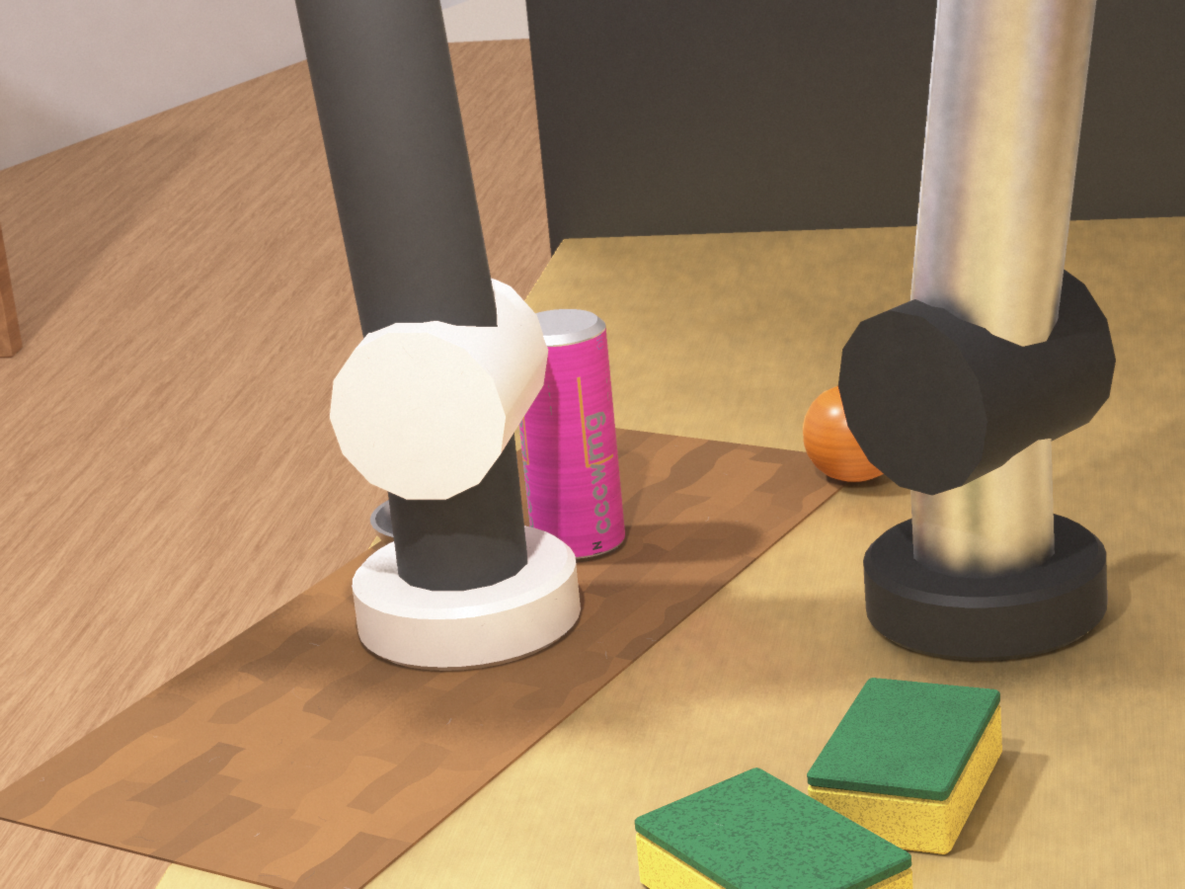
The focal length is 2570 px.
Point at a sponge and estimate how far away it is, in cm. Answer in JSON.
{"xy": [910, 761], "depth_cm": 112.3}
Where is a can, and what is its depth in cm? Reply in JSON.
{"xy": [574, 440], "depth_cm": 140.5}
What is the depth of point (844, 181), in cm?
198.1
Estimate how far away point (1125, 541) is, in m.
1.399
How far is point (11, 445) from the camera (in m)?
3.607
